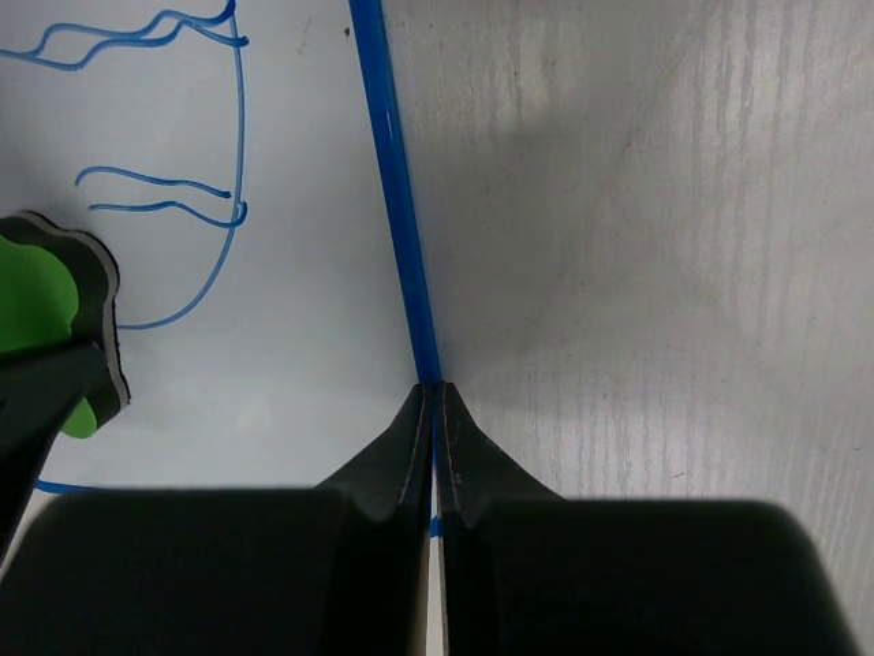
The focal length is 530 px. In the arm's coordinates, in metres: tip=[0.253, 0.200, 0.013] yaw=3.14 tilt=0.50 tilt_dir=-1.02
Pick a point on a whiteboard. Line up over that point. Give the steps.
Whiteboard: pixel (265, 342)
Spot straight below the gripper: (438, 388)
Error right in the picture ≈ -0.054 m
Error up in the picture ≈ 0.009 m
Picture right, in the arm's axes = (cos(yaw), sin(yaw)) = (cos(3.14), sin(3.14)) = (-1.000, 0.002)
Picture up, in the arm's axes = (-sin(yaw), cos(yaw)) = (-0.002, -1.000)
Move = error right × picture right + error up × picture up = -0.054 × (-1.000, 0.002) + 0.009 × (-0.002, -1.000) = (0.054, -0.009) m
New position = tip + move = (0.253, 0.200) + (0.054, -0.009) = (0.307, 0.191) m
Distance to move = √(0.054² + (-0.009)²) = 0.055 m
Lined up before the move (within 0.02 m)? 0.055 ≥ 0.02, so no
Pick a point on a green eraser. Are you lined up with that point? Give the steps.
Green eraser: pixel (59, 274)
Spot straight below the gripper: (438, 388)
Error right in the picture ≈ -0.105 m
Error up in the picture ≈ 0.033 m
Picture right, in the arm's axes = (cos(yaw), sin(yaw)) = (cos(3.14), sin(3.14)) = (-1.000, 0.002)
Picture up, in the arm's axes = (-sin(yaw), cos(yaw)) = (-0.002, -1.000)
Move = error right × picture right + error up × picture up = -0.105 × (-1.000, 0.002) + 0.033 × (-0.002, -1.000) = (0.105, -0.033) m
New position = tip + move = (0.253, 0.200) + (0.105, -0.033) = (0.358, 0.167) m
Distance to move = √(0.105² + (-0.033)²) = 0.110 m
Lined up (within 0.02 m)? 0.110 ≥ 0.02, so no
